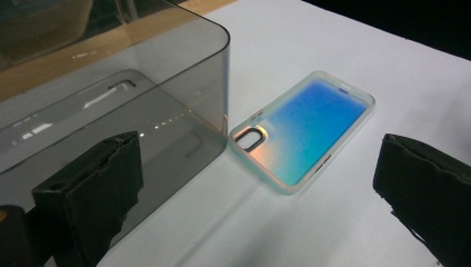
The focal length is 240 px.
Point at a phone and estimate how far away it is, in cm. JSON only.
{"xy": [287, 140], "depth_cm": 21.7}
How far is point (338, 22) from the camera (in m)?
0.37
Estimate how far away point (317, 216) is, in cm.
17.5
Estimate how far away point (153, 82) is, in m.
0.27
